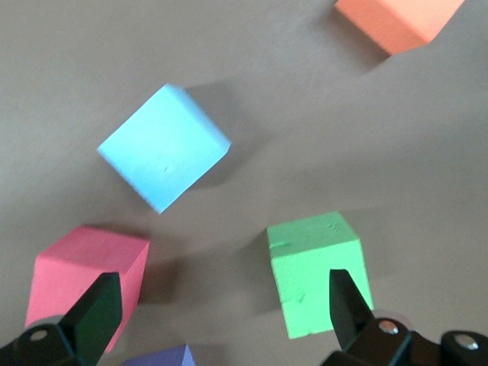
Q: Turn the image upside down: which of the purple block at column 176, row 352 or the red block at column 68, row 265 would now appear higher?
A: The purple block.
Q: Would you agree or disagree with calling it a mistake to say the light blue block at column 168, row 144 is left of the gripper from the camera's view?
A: Disagree.
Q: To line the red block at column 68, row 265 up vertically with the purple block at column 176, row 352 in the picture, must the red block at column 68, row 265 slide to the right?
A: Yes.
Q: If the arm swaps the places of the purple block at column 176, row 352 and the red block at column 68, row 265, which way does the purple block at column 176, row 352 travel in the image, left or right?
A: Left.
